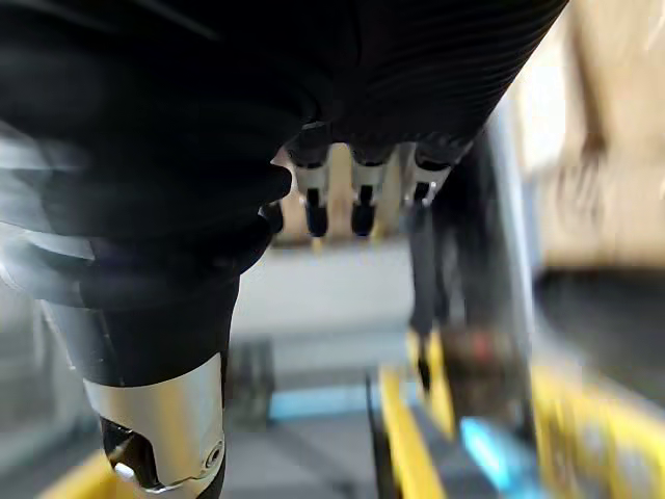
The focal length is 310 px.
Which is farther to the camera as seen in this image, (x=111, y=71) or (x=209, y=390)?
(x=209, y=390)

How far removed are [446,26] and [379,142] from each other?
49 millimetres

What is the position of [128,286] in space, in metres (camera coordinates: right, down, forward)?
(-0.040, 0.005, 0.065)

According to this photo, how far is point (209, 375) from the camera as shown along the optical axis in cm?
9.3

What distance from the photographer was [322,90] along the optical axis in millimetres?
70

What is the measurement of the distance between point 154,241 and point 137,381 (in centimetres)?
4.3

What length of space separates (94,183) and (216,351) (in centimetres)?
5.8

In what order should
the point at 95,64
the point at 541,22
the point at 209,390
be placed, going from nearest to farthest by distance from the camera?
the point at 95,64, the point at 541,22, the point at 209,390

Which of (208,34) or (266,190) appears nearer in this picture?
(208,34)

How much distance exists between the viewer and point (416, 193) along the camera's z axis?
6.31 inches

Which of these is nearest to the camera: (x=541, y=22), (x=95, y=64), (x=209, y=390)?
(x=95, y=64)

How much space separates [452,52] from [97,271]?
8.7cm

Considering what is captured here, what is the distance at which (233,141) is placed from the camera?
0.203ft

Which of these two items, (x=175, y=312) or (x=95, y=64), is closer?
(x=95, y=64)

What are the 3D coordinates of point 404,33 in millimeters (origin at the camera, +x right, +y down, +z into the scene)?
(16, -45, 62)

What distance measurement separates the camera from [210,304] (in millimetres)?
81

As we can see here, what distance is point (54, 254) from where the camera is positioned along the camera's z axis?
0.063 meters

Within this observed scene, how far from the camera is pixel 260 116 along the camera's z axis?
61mm

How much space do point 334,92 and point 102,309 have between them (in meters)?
0.071

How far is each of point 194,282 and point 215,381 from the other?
0.133 feet

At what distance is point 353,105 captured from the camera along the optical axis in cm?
8.4

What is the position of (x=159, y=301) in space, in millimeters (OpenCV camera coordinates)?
(-37, 9, 70)

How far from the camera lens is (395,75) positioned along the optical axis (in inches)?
2.96
